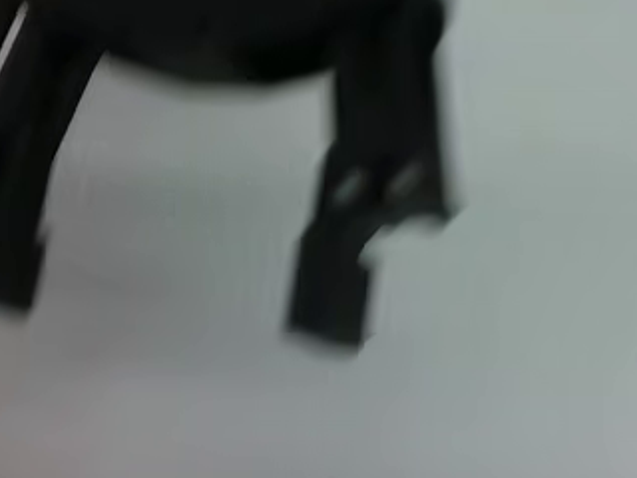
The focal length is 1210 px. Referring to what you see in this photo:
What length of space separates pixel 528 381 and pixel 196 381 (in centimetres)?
9.3

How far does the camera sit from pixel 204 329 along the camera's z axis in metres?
0.351

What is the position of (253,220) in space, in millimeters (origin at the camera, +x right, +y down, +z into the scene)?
(-20, -6, 379)

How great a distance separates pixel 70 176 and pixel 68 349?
69 millimetres

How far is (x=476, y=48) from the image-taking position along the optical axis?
0.435 m

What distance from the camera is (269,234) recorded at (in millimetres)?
376

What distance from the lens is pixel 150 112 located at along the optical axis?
1.346ft

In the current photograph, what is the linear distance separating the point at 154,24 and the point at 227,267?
6.04 inches

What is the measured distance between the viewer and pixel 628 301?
358 mm

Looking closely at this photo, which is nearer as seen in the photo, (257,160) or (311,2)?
(311,2)

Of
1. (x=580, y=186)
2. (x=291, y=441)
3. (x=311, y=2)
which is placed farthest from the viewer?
(x=580, y=186)

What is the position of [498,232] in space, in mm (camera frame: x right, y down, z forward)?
(56, -2, 375)

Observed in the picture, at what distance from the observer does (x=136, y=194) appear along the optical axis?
1.266 feet

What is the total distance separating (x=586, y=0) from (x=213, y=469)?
23.7cm

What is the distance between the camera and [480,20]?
17.51 inches

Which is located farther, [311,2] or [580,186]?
[580,186]

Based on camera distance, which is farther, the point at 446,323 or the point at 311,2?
the point at 446,323

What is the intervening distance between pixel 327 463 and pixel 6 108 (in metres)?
0.135

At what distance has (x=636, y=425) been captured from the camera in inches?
12.99

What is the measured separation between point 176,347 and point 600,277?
12.8 centimetres

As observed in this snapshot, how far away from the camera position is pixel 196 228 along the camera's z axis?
377 millimetres

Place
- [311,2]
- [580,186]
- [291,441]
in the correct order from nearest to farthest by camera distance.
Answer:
[311,2] → [291,441] → [580,186]

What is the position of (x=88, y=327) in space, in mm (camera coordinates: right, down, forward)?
(-66, 26, 351)
